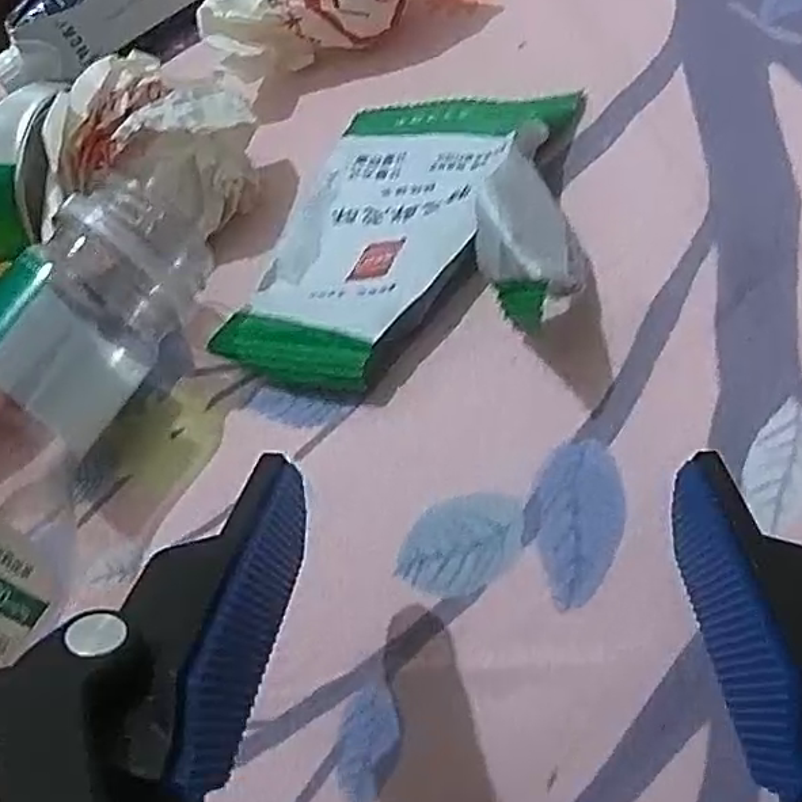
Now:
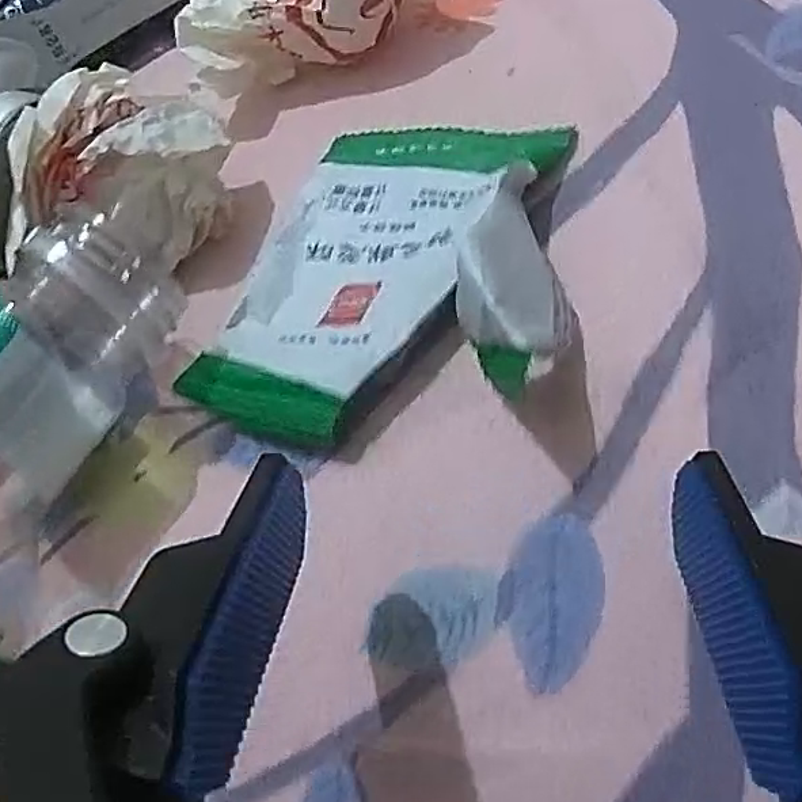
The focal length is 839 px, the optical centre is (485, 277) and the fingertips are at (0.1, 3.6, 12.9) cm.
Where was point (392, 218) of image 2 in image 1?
[412, 182]
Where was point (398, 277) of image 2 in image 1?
[420, 232]
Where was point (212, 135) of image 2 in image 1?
[239, 112]
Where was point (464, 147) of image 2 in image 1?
[478, 115]
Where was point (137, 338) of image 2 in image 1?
[170, 296]
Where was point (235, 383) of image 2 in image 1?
[267, 337]
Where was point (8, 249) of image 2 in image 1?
[45, 222]
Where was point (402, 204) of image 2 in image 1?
[421, 168]
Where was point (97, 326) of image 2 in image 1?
[132, 285]
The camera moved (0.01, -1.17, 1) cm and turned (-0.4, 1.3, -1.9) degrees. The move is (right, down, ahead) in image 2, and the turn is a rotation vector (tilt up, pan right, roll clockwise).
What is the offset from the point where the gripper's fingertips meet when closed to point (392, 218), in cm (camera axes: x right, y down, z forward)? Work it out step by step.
Same point in image 1: (412, 182)
Lens distortion: small
Corrected for the turn = (412, 182) rotated by (0.4, -1.3, 1.9) degrees = (396, 173)
Shift in y = 173 - 218 = -45 px
Pixels from centre = 173 - 277 = -104 px
Depth = (focal length * move down - pixels from centre * move ahead) / shift = (839 * (-1.17) - (-104) * 1) / (-45) = (-981.63 - (-104)) / (-45) = -877.63 / (-45) = 19.5 cm
Right of the camera = (x - centre x) * depth / focal length = (392 - 485) * 19.5 / 839 = -2.2 cm
Down from the camera = (y - centre y) * depth / focal length = (218 - 277) * 19.5 / 839 = -1.4 cm
Offset = (right, down, depth) - fingertips = (-2.2, -1.4, 19.5) - (0.1, 3.6, 12.9) = (-2.3, -5.0, 6.6) cm
Would the fingertips close on that exact spot? no
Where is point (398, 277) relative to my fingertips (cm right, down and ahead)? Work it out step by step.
Same point in image 1: (420, 232)
Lens distortion: small
Corrected for the turn = (420, 232) rotated by (0.4, -1.3, 1.9) degrees = (402, 224)
Shift in y = 224 - 277 = -53 px
Pixels from centre = 224 - 277 = -53 px
Depth = (focal length * move down - pixels from centre * move ahead) / shift = (839 * (-1.17) - (-53) * 1) / (-53) = (-981.63 - (-53)) / (-53) = -928.63 / (-53) = 17.5 cm
Right of the camera = (x - centre x) * depth / focal length = (398 - 485) * 17.5 / 839 = -1.8 cm
Down from the camera = (y - centre y) * depth / focal length = (277 - 277) * 17.5 / 839 = 0.0 cm
Offset = (right, down, depth) - fingertips = (-1.8, 0.0, 17.5) - (0.1, 3.6, 12.9) = (-1.9, -3.6, 4.6) cm
Would the fingertips close on that exact spot? no
